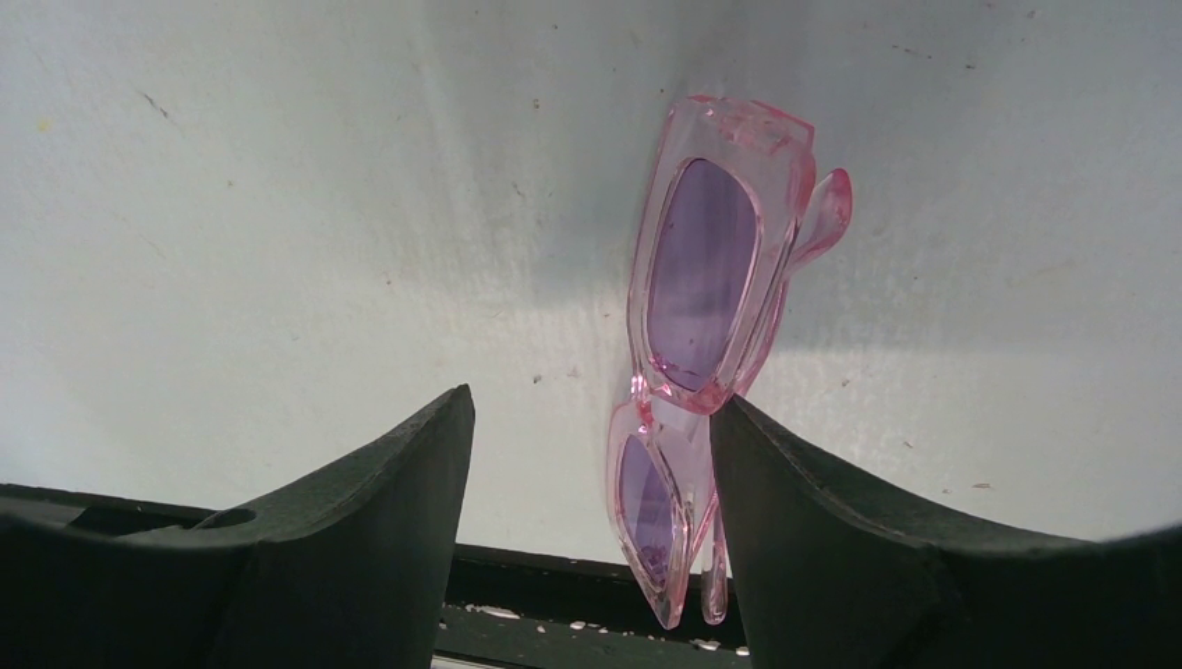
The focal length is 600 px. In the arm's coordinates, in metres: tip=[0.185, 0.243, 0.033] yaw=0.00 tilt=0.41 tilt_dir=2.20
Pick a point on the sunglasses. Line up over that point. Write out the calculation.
Sunglasses: pixel (704, 278)
Spot straight below the gripper: (612, 347)
Error right in the picture ≈ 0.023 m
Error up in the picture ≈ 0.026 m
Picture right, in the arm's axes = (cos(yaw), sin(yaw)) = (cos(0.00), sin(0.00)) = (1.000, 0.000)
Picture up, in the arm's axes = (-sin(yaw), cos(yaw)) = (0.000, 1.000)
Move = error right × picture right + error up × picture up = 0.023 × (1.000, 0.000) + 0.026 × (0.000, 1.000) = (0.023, 0.026) m
Target = tip + move = (0.185, 0.243) + (0.023, 0.026) = (0.208, 0.269) m
Distance to move = √(0.023² + 0.026²) = 0.035 m
Lined up to begin with (within 0.02 m)? 0.035 ≥ 0.02, so no
